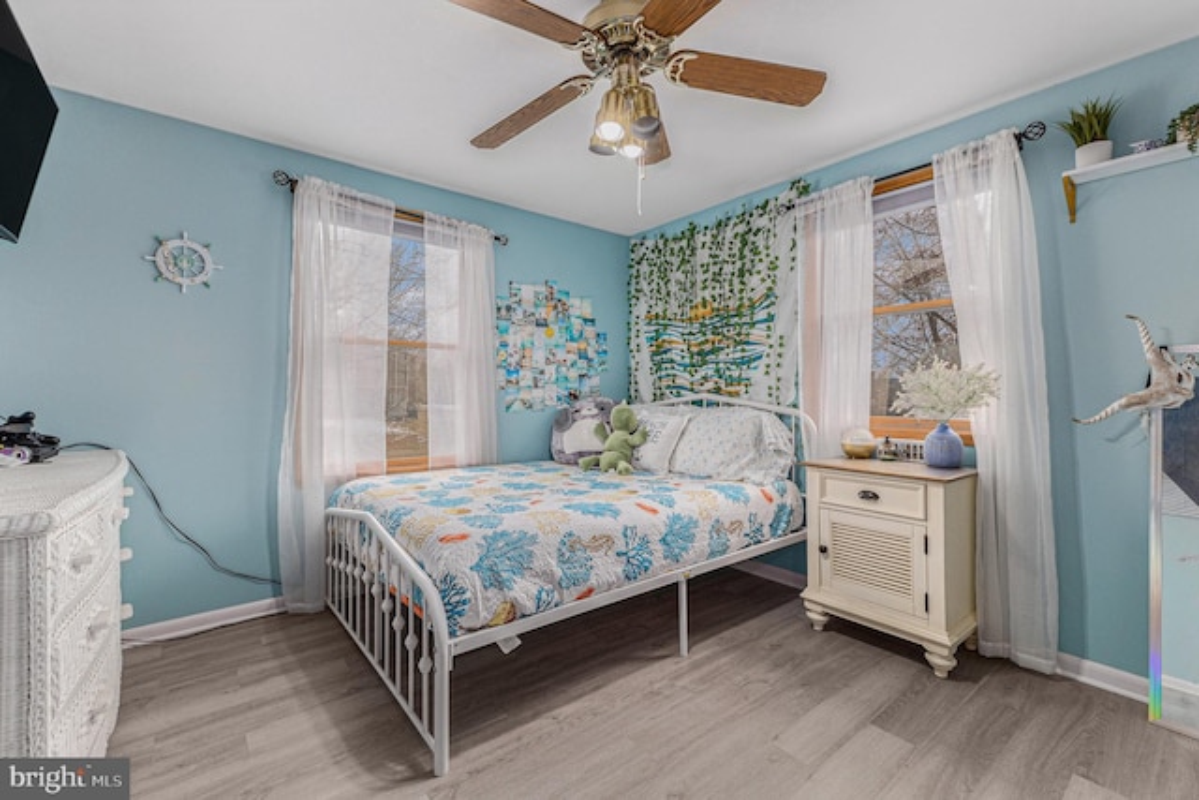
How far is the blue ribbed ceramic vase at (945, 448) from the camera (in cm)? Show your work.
Edges: (943, 421), (943, 469)
Actual span ≈ 21.5 cm
Apparent span = 469 - 421 = 48 px
Focal length ≈ 520 px
Depth = focal length · actual span / apparent span = 520 · 21.5 / 48 = 232.9 cm
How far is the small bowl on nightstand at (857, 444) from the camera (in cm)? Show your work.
Edges: (841, 443), (877, 443)
Actual span ≈ 18.4 cm
Apparent span = 877 - 841 = 36 px
Depth = focal length · actual span / apparent span = 520 · 18.4 / 36 = 265.8 cm
